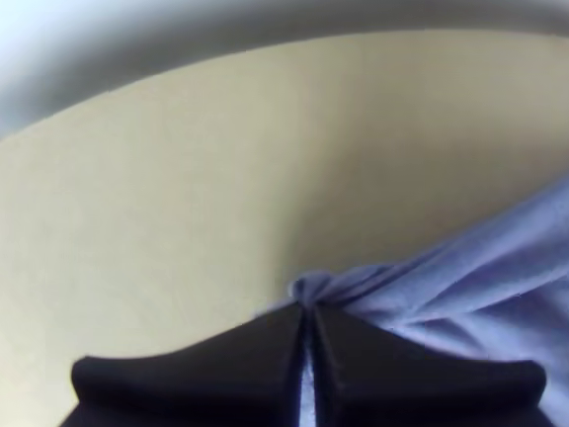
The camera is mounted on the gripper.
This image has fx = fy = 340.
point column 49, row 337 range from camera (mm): 150
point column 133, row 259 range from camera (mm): 161
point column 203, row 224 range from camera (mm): 166
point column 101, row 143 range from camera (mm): 176
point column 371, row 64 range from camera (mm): 190
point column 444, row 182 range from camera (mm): 173
